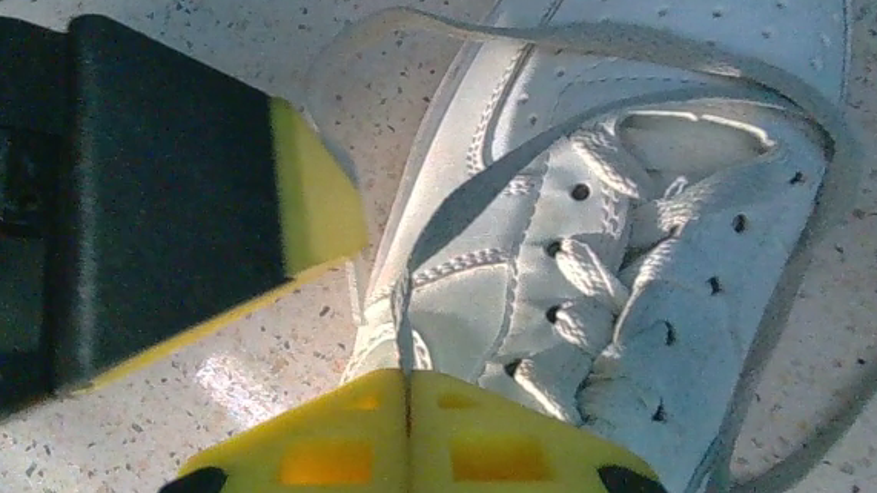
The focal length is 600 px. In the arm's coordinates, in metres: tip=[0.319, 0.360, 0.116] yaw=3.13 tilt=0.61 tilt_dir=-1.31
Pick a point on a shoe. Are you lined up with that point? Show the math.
Shoe: at (633, 158)
Spot straight below the gripper: (442, 362)
Offset right in the picture ~ 0.042 m
Offset up in the picture ~ 0.043 m
Picture right, in the arm's axes = (cos(yaw), sin(yaw)) = (cos(3.13), sin(3.13)) = (-1.000, 0.012)
Picture up, in the arm's axes = (-sin(yaw), cos(yaw)) = (-0.012, -1.000)
Move = offset right * picture right + offset up * picture up = 0.042 * (-1.000, 0.012) + 0.043 * (-0.012, -1.000) = (-0.043, -0.042) m
New position = tip + move = (0.319, 0.360) + (-0.043, -0.042) = (0.276, 0.318) m
Distance to move = sqrt((-0.043)**2 + (-0.042)**2) = 0.060 m
Lined up (within 0.02 m)? 0.060 >= 0.02, so no
